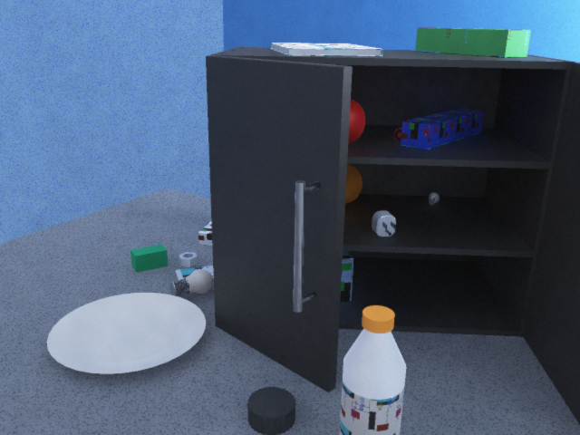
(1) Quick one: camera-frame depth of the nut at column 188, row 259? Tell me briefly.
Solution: It's about 103.6 centimetres away.
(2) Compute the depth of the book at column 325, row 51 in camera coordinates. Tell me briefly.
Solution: 73.7 centimetres.
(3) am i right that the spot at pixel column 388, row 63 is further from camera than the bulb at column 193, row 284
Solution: No
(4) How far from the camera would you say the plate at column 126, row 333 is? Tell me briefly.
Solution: I'd estimate 81.2 centimetres.
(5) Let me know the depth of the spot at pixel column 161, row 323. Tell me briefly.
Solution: Its depth is about 84.0 centimetres.
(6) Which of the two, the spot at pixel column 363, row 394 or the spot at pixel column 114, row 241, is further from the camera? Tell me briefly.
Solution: It's the spot at pixel column 114, row 241.
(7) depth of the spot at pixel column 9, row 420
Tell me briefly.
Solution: I'd say 63.7 centimetres.
